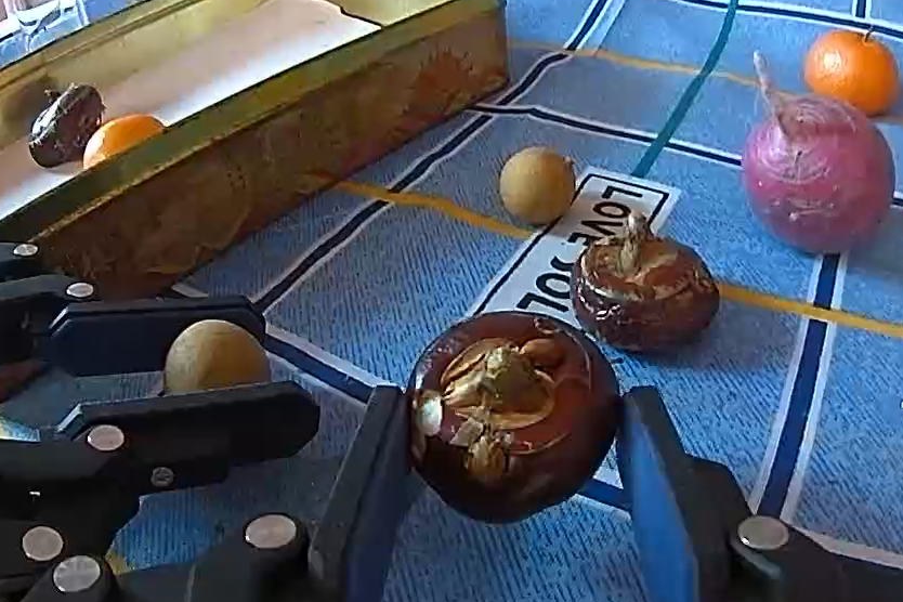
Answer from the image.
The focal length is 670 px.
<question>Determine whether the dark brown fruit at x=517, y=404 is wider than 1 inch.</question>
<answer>yes</answer>
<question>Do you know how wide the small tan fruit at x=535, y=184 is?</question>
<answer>approximately 1.0 inches</answer>
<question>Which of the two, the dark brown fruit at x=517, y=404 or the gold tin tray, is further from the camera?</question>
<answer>the gold tin tray</answer>
